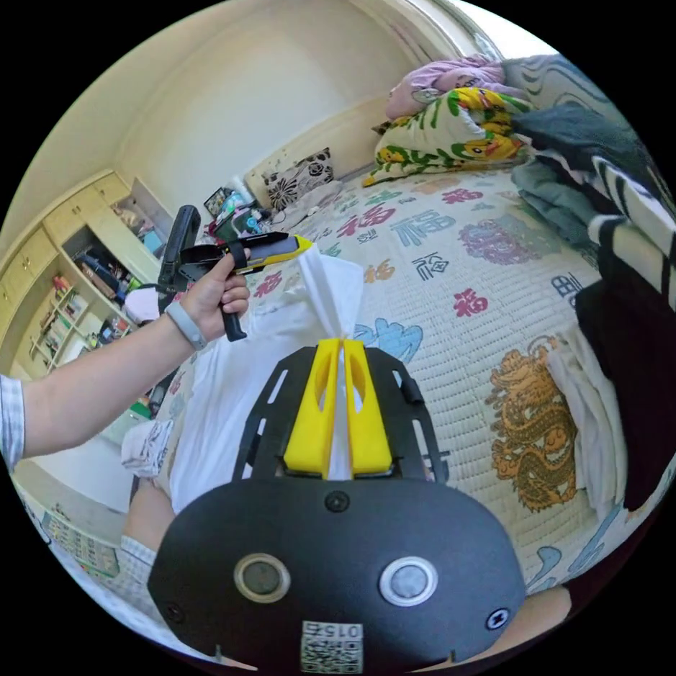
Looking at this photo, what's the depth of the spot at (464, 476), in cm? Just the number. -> 11.3
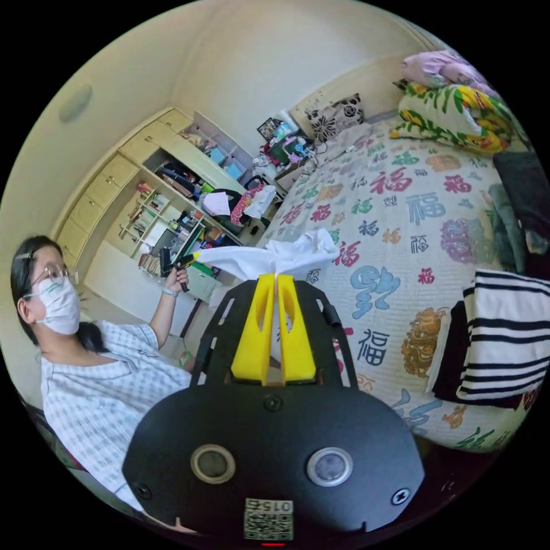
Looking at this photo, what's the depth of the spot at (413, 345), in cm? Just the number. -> 23.3
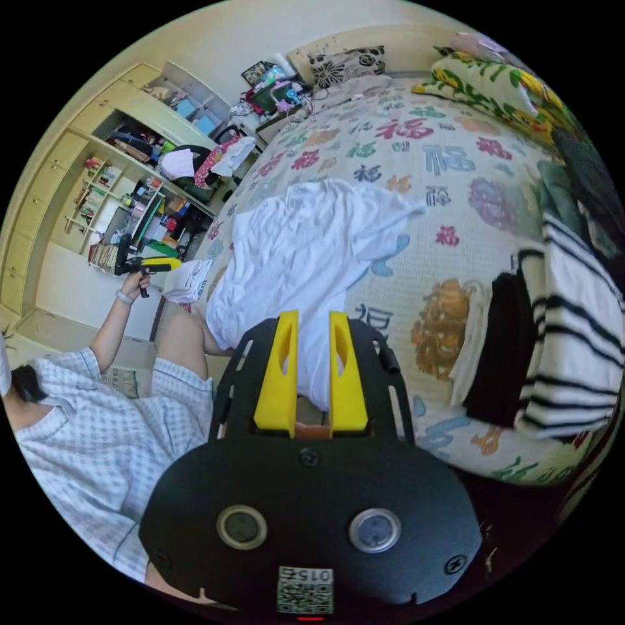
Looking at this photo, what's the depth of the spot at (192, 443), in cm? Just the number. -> 27.2
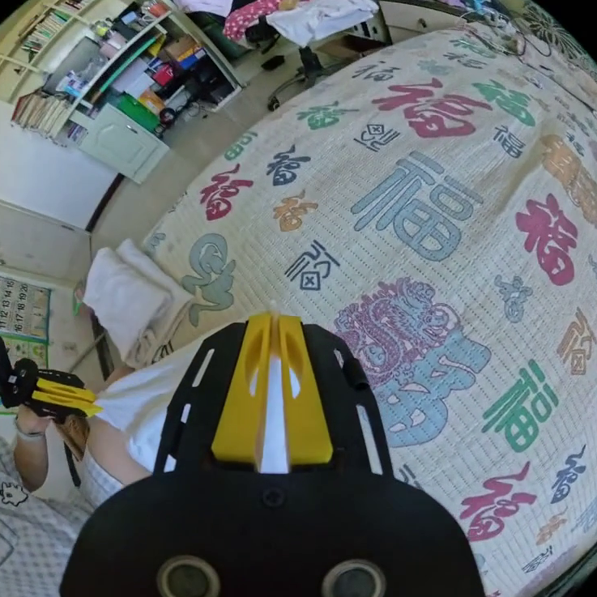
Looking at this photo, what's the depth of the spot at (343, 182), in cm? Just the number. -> 27.7
